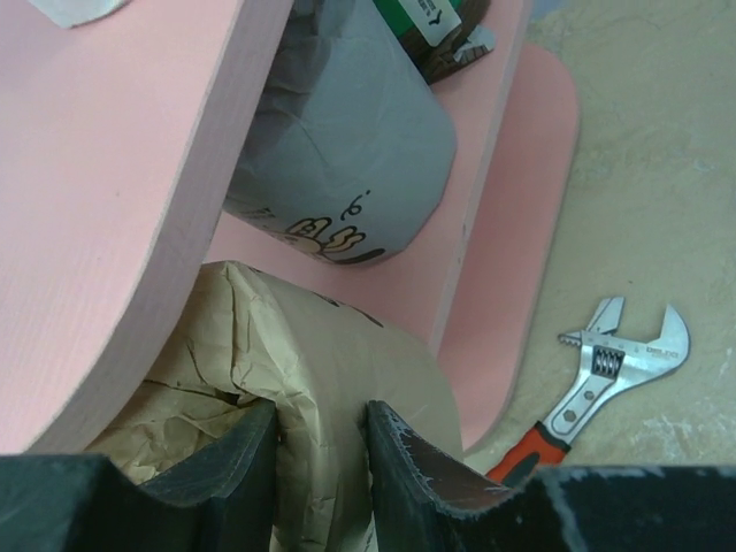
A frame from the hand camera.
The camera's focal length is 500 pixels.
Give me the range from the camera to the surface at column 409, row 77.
It's roughly 21.8 cm from the lens.
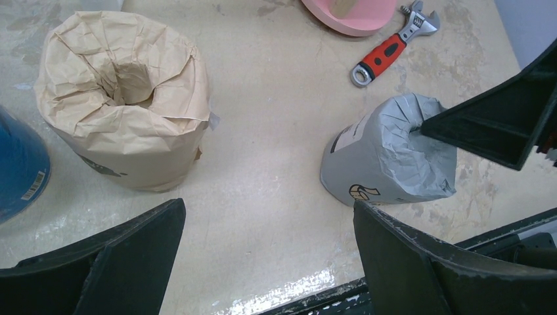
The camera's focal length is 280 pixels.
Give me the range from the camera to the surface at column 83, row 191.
It's roughly 26.5 cm from the lens.
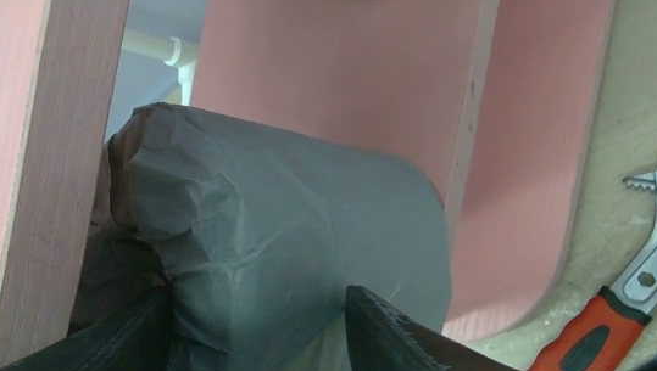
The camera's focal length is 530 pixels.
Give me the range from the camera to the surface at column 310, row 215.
It's roughly 14.4 cm from the lens.
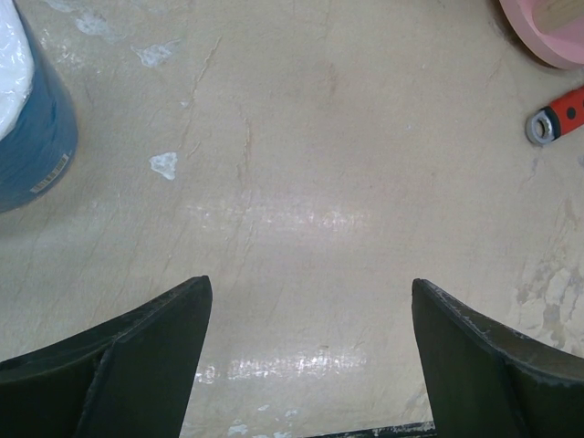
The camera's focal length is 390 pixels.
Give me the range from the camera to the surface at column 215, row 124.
It's roughly 26.8 cm from the lens.
